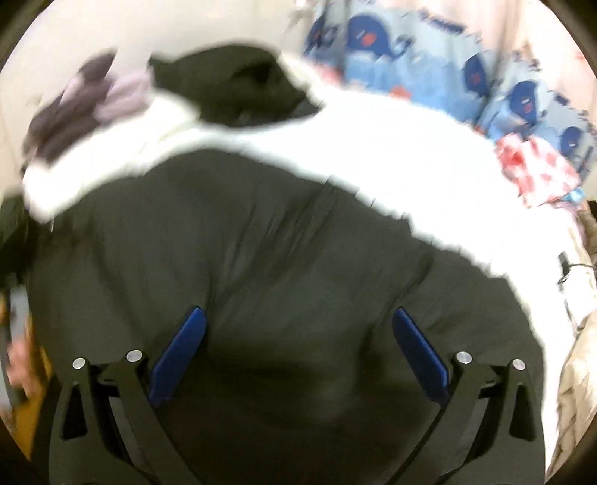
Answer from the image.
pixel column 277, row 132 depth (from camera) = 0.661 m
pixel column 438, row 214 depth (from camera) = 0.429 m
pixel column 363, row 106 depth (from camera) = 0.818 m
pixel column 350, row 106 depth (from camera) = 0.818 m
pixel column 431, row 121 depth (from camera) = 0.767 m
